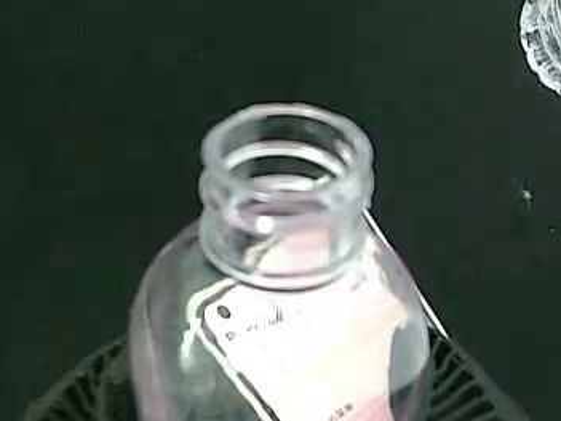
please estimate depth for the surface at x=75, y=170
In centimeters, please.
about 24.7 cm
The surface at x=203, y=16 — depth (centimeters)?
about 27.4 cm
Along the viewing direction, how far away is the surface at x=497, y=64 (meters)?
about 0.315 m
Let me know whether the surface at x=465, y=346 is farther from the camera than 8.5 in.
yes
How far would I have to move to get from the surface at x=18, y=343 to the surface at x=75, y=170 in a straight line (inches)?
about 2.4 in
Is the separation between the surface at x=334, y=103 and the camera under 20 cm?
no
